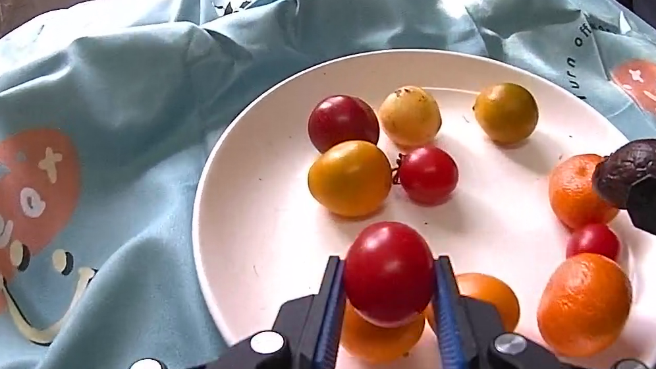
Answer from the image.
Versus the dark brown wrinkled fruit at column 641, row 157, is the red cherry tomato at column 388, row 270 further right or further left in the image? Left
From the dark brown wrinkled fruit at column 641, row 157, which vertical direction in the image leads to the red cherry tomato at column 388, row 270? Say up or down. Down
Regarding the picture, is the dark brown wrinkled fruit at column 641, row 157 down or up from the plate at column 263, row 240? Up
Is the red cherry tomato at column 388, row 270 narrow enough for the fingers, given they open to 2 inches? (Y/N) Y
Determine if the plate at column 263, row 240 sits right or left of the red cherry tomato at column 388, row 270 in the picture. Left
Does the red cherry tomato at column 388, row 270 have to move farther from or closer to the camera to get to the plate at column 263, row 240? Farther
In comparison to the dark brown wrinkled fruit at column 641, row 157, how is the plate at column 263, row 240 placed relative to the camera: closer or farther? Farther
